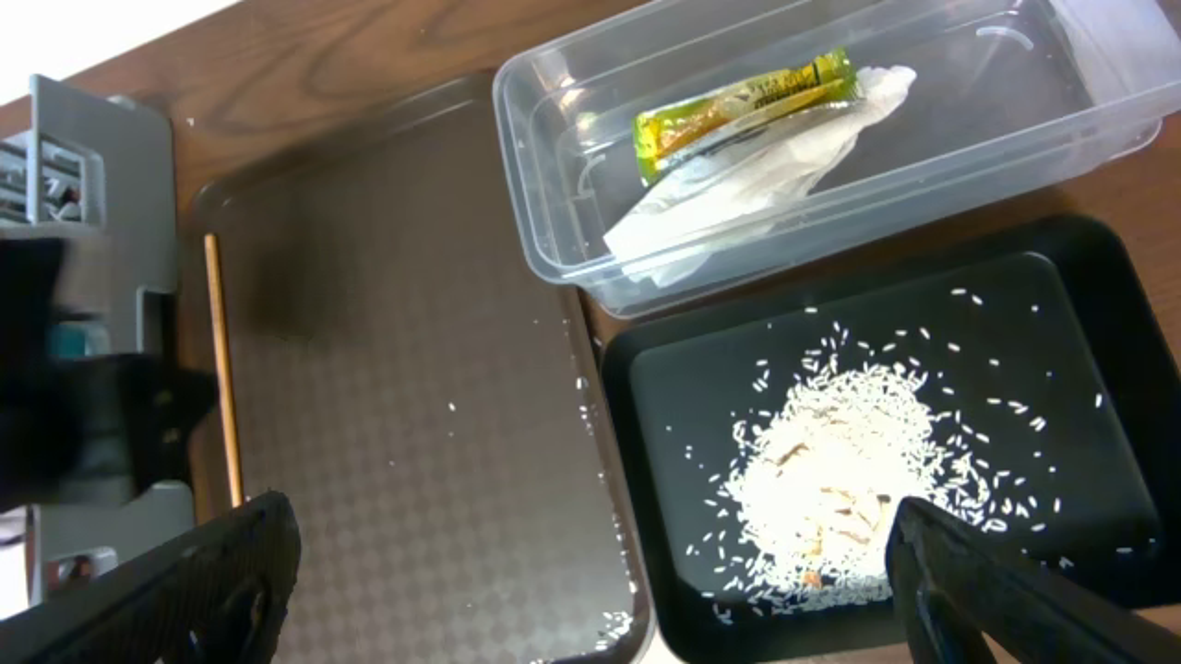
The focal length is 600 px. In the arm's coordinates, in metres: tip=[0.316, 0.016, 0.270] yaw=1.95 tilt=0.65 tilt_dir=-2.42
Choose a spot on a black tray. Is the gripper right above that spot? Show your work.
Black tray: at (1080, 349)
Going straight down, the gripper lands at: (701, 469)
Error right in the picture ≈ 0.204 m
Error up in the picture ≈ 0.067 m
Picture right, in the arm's axes = (cos(yaw), sin(yaw)) = (cos(1.95), sin(1.95)) = (-0.370, 0.929)
Picture up, in the arm's axes = (-sin(yaw), cos(yaw)) = (-0.929, -0.370)
Move = error right * picture right + error up * picture up = 0.204 * (-0.370, 0.929) + 0.067 * (-0.929, -0.370) = (-0.138, 0.165) m
Goal = tip + move = (0.316, 0.016) + (-0.138, 0.165) = (0.178, 0.181) m
Length of the move = sqrt((-0.138)^2 + 0.165^2) = 0.215 m
Lined up (within 0.02 m)? 0.215 >= 0.02, so no
